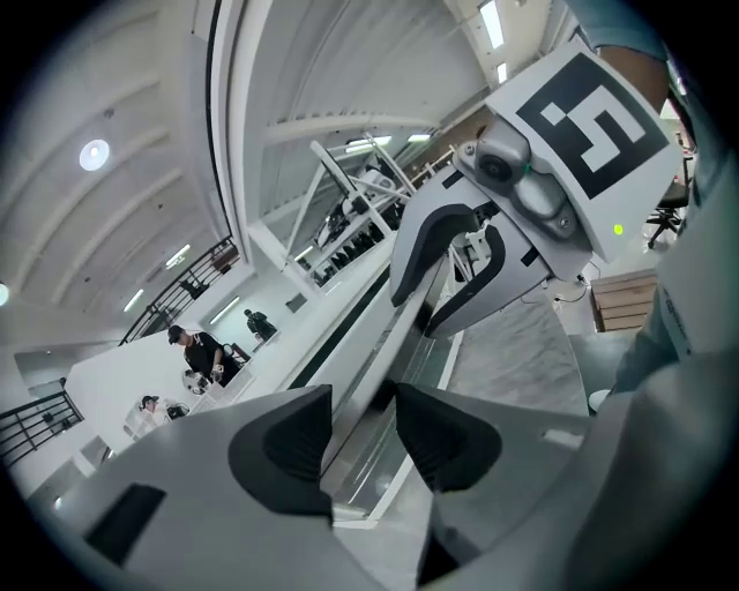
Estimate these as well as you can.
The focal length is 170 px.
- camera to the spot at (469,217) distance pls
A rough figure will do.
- 0.1m
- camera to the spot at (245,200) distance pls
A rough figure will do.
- 1.7m
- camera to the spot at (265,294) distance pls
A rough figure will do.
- 4.7m
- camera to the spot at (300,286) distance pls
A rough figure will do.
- 2.7m
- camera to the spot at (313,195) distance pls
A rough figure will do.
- 1.2m
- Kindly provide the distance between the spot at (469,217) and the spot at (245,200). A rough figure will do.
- 2.5m
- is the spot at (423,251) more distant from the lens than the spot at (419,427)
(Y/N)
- Y
